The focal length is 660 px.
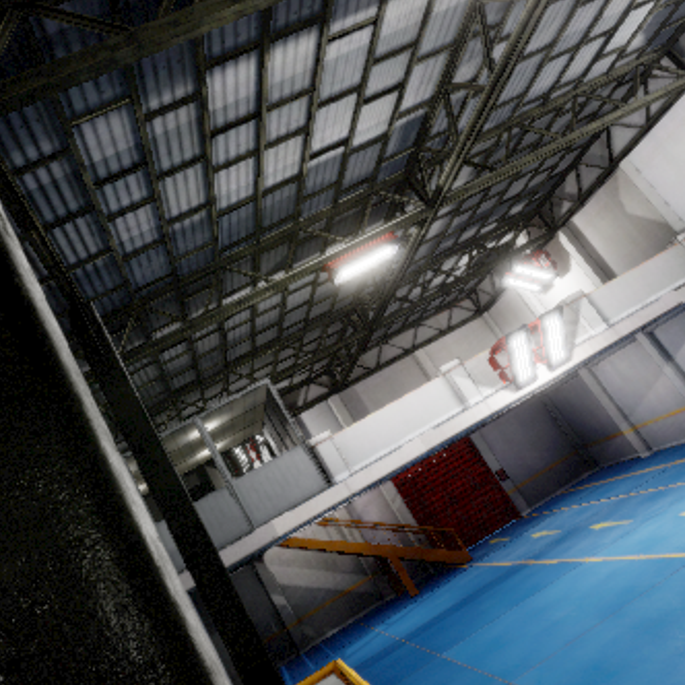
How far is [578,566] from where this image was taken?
1591cm

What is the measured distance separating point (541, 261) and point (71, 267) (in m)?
19.4

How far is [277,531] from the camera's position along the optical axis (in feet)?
49.1

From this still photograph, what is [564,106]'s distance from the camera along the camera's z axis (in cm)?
1684

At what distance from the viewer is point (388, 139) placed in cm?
1305

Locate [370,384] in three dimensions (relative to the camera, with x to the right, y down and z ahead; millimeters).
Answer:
(1008, 1828, 29257)

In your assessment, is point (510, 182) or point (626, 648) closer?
point (626, 648)

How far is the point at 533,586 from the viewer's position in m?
16.3

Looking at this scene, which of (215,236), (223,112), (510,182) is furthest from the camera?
(510,182)

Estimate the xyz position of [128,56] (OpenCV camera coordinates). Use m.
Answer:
(-2.03, -2.70, 5.95)

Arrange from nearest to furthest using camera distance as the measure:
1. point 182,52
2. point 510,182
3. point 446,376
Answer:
point 182,52 < point 446,376 < point 510,182

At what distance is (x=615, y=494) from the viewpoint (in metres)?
22.0

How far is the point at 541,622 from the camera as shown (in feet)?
43.9

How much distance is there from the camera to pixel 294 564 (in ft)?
86.4

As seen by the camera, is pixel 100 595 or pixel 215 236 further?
pixel 215 236

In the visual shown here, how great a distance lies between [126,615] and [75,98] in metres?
7.62

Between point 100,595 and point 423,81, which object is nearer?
point 100,595

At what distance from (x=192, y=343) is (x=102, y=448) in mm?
15728

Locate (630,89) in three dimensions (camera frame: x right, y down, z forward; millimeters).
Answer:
(7468, -6736, 18628)

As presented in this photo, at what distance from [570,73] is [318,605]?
2026cm

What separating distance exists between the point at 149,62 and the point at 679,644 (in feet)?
32.9

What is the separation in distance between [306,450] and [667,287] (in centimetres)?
1051

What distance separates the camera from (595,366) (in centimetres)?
2619
